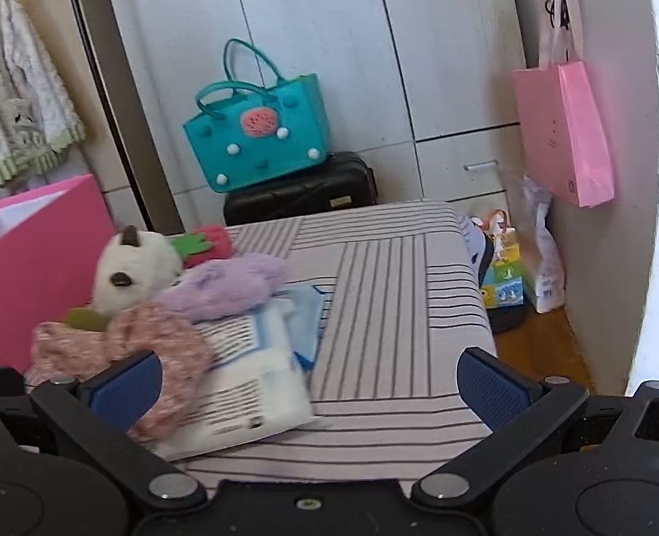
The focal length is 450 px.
| lens-to-surface at (404, 172) distance (inches) | 49 |
| the surface at (125, 313) distance to camera (inches) | 10 |
| the surface at (549, 147) to the surface at (396, 517) straight line (inches) | 38 |
